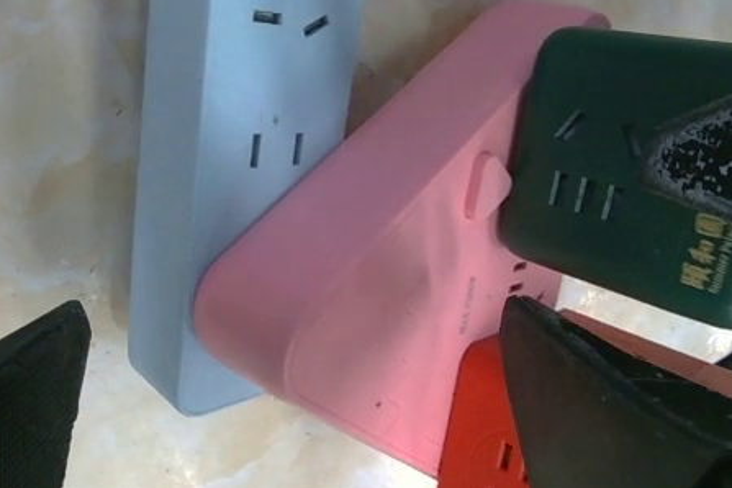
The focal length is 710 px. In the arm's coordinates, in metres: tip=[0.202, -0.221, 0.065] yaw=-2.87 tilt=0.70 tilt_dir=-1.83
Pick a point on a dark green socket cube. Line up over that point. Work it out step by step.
Dark green socket cube: at (621, 82)
Going straight down, the gripper lands at: (298, 314)
Gap right in the image ≈ 0.069 m
Gap up in the image ≈ 0.047 m
Image right, in the arm's axes = (cos(yaw), sin(yaw)) = (cos(-2.87), sin(-2.87)) = (-0.963, -0.268)
Image up, in the arm's axes = (-sin(yaw), cos(yaw)) = (0.268, -0.963)
Move = gap right × image right + gap up × image up = 0.069 × (-0.963, -0.268) + 0.047 × (0.268, -0.963) = (-0.054, -0.064) m
Goal = tip + move = (0.202, -0.221) + (-0.054, -0.064) = (0.148, -0.285) m
Distance to move = √((-0.054)² + (-0.064)²) = 0.084 m
Lined up before moving (within 0.02 m)? 0.084 ≥ 0.02, so no
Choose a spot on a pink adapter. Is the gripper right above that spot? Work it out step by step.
Pink adapter: at (361, 287)
Going straight down, the gripper lands at: (298, 314)
Gap right in the image ≈ 0.012 m
Gap up in the image ≈ 0.006 m
Image right, in the arm's axes = (cos(yaw), sin(yaw)) = (cos(-2.87), sin(-2.87)) = (-0.963, -0.268)
Image up, in the arm's axes = (-sin(yaw), cos(yaw)) = (0.268, -0.963)
Move = gap right × image right + gap up × image up = 0.012 × (-0.963, -0.268) + 0.006 × (0.268, -0.963) = (-0.010, -0.009) m
Goal = tip + move = (0.202, -0.221) + (-0.010, -0.009) = (0.192, -0.230) m
Distance to move = √((-0.010)² + (-0.009)²) = 0.013 m
Lined up (within 0.02 m)? 0.013 < 0.02, so yes
